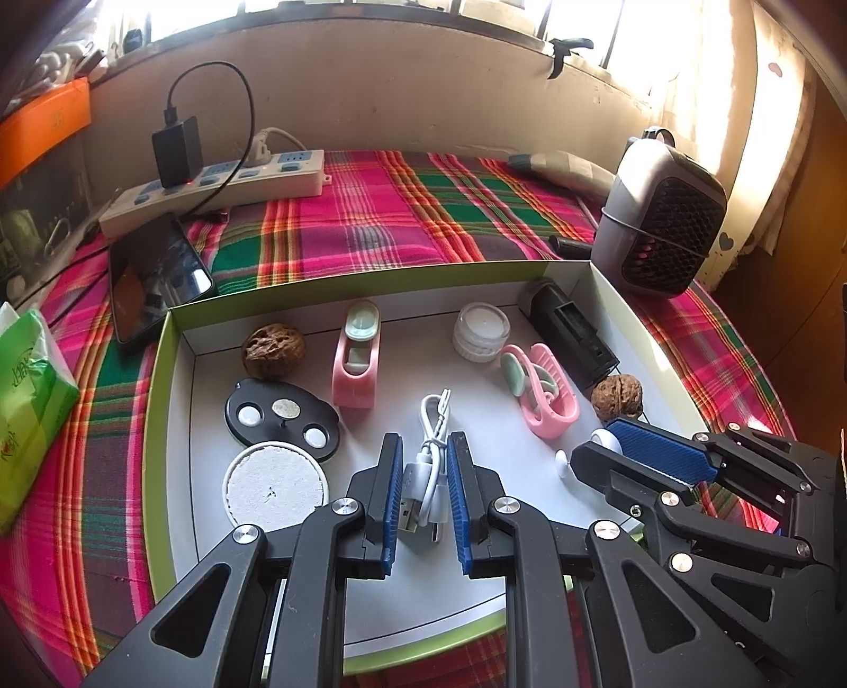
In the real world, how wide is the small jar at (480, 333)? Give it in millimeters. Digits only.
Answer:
26
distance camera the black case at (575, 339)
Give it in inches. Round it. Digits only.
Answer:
6
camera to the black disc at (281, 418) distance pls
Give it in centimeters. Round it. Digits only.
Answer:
11
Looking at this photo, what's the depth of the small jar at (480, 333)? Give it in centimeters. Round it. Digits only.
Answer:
15
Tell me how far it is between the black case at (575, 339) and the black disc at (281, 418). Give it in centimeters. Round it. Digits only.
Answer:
15
